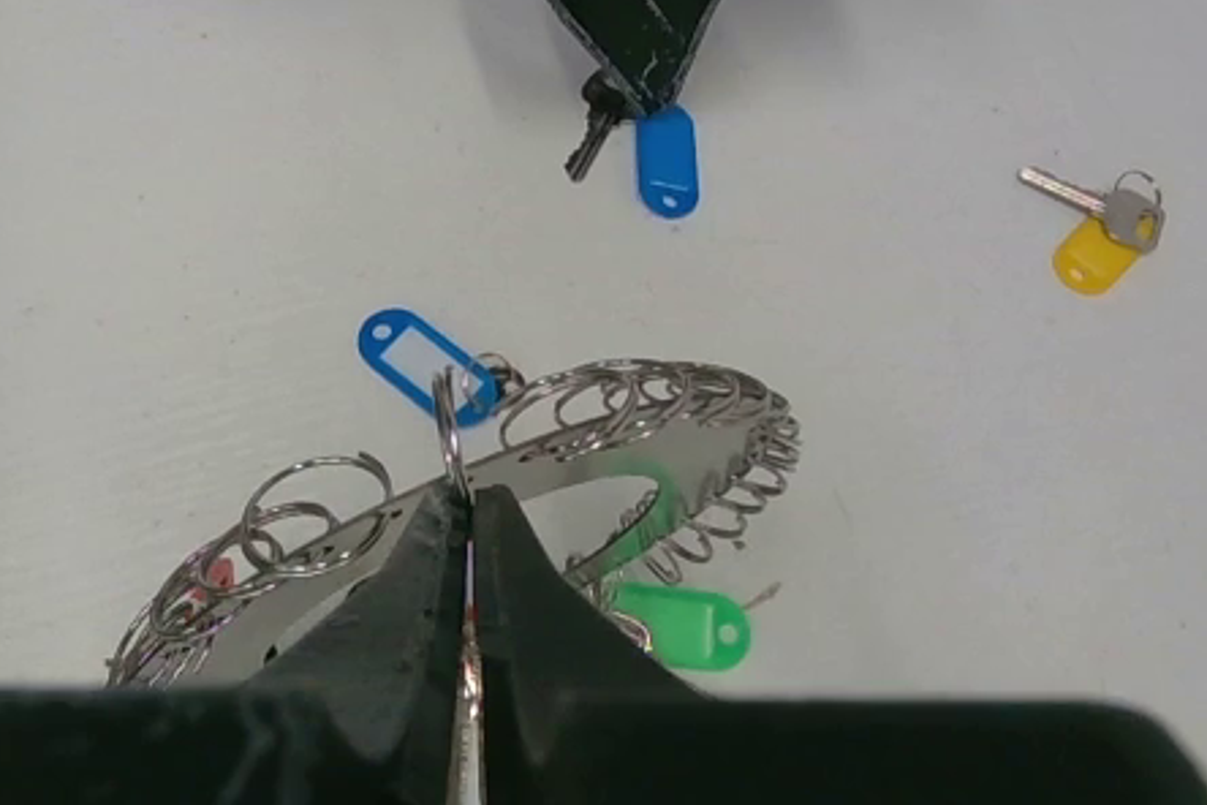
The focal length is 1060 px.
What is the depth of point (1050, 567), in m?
0.321
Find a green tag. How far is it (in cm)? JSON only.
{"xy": [700, 626], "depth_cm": 29.9}
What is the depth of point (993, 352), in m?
0.352
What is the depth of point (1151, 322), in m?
0.365
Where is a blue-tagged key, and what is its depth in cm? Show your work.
Location: (403, 346)
Endpoints: (367, 319), (486, 414)
Size in the image = √((486 − 367)² + (414 − 319)²) = 152 px
Actual size ≈ 4.8 cm
Depth = focal length × actual size / size in the image = 1060 × 4.8 / 152 = 33.5 cm
